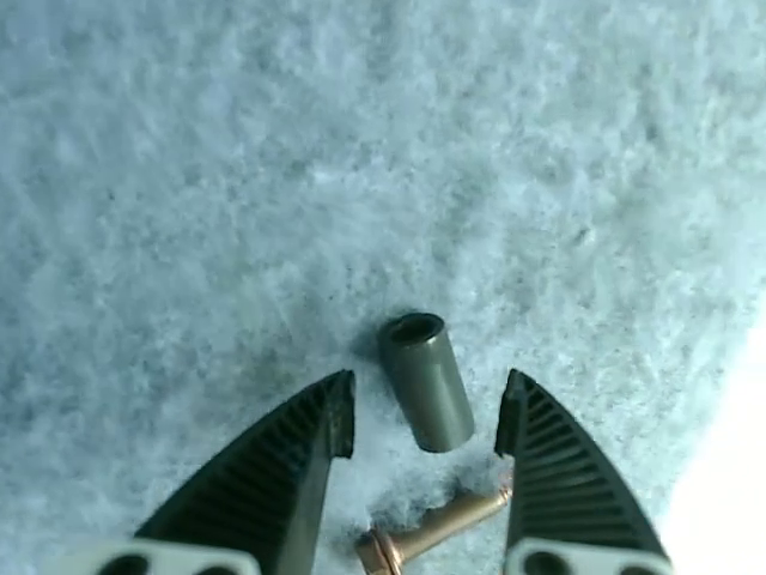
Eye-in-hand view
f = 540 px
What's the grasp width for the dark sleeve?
1.8 cm
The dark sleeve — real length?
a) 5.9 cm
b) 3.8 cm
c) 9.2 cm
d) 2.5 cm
b)
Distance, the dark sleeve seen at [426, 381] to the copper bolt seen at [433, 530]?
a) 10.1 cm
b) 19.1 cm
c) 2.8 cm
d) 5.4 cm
d)
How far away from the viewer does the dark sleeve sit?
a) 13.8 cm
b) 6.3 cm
a)
